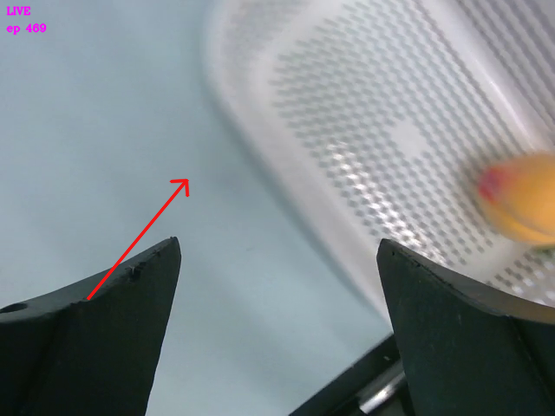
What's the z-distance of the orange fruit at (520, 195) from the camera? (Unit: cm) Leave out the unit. 28.1
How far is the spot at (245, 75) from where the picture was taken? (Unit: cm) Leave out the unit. 33.0
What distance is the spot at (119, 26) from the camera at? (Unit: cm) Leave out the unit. 33.0
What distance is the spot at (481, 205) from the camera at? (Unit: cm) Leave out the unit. 32.8
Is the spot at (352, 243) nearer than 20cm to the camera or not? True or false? false
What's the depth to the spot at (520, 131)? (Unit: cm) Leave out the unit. 32.3
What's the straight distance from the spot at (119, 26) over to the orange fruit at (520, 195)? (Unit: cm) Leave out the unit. 40.1
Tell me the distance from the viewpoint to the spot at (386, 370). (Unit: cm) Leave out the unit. 35.7
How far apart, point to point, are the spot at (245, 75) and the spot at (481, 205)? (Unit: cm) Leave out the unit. 26.2
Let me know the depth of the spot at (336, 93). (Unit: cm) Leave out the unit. 32.7
